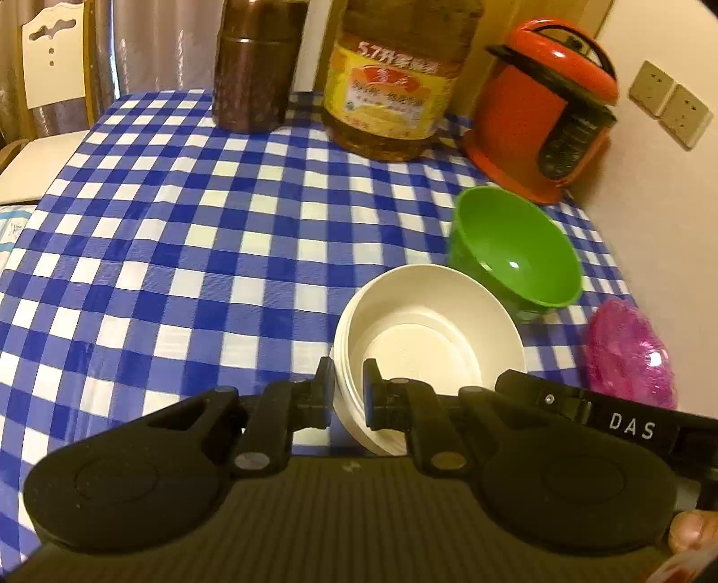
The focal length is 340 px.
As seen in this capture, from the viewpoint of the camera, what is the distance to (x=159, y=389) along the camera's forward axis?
0.206 meters

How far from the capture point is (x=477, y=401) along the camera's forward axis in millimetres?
90

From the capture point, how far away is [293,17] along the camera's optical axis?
310 millimetres

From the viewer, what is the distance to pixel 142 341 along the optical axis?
22.2 cm

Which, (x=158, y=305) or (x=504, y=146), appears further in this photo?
(x=504, y=146)

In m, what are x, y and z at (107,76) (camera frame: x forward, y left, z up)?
(0.930, 1.031, 0.883)

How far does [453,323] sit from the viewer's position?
8.29 inches

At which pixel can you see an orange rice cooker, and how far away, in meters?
(547, 107), 0.342 meters

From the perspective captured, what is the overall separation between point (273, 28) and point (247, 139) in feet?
0.508

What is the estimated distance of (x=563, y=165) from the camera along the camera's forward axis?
1.290 feet

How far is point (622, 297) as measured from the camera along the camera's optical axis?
39.5 centimetres

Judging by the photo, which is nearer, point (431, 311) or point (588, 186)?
point (431, 311)

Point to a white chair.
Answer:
(54, 58)

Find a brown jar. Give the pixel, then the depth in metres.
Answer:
[255, 67], 0.342 metres

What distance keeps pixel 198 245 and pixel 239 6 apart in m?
0.290

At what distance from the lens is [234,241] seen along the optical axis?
302 millimetres

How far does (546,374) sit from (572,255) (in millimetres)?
124

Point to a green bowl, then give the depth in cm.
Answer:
(515, 250), 33.9 cm

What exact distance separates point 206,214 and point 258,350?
6.19 inches

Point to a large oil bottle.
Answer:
(390, 80)

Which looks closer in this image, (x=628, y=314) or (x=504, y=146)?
(x=628, y=314)

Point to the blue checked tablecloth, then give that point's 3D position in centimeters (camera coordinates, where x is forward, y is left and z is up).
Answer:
(179, 224), at (29.5, 16.8, 5.9)

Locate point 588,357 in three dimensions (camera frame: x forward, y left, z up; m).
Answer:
(0.269, -0.239, -0.074)
